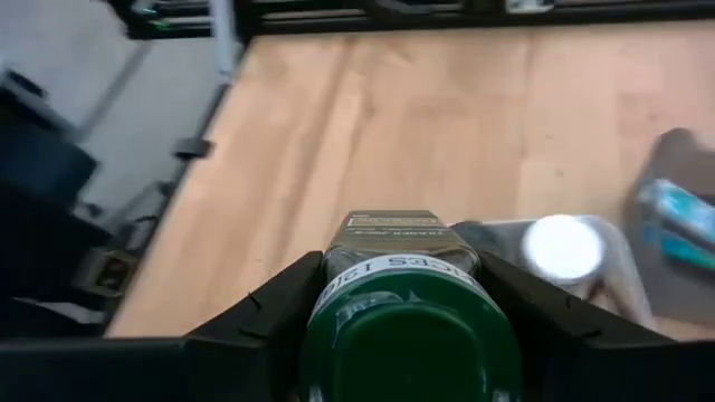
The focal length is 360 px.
Current distance from fingertips to the green-capped jar at (408,318)? Roughly is fine. Tell me briefly.

42 millimeters, roughly.

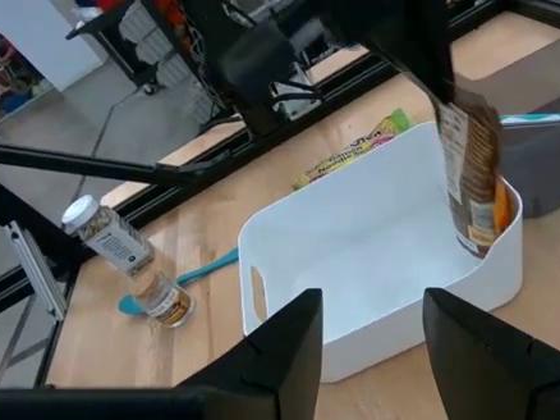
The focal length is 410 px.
Current distance from fingertips to the brown snack packet at (477,181)? Roughly is fine. Tell me briefly.

155 millimeters, roughly.

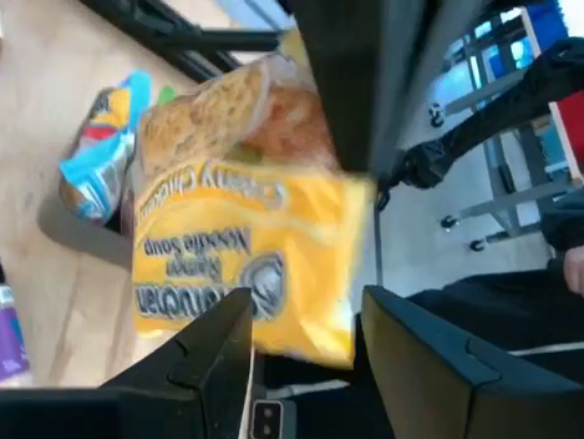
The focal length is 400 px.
Current distance from fingertips to the packet at (238,270)? Roughly is fine. Tell me briefly.

28 millimeters, roughly.

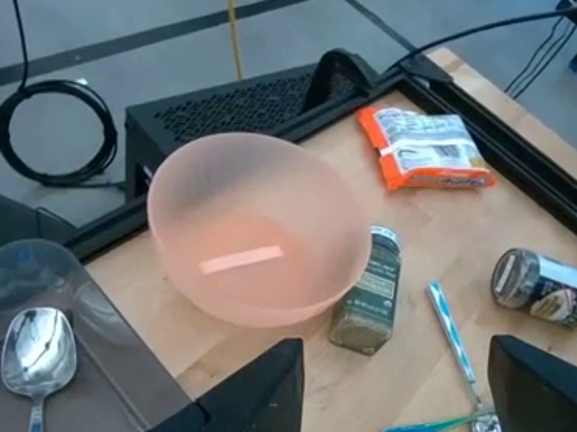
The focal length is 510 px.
Current distance from fingertips to the spoon at (30,361)? Roughly is fine. Tell me briefly.

291 millimeters, roughly.

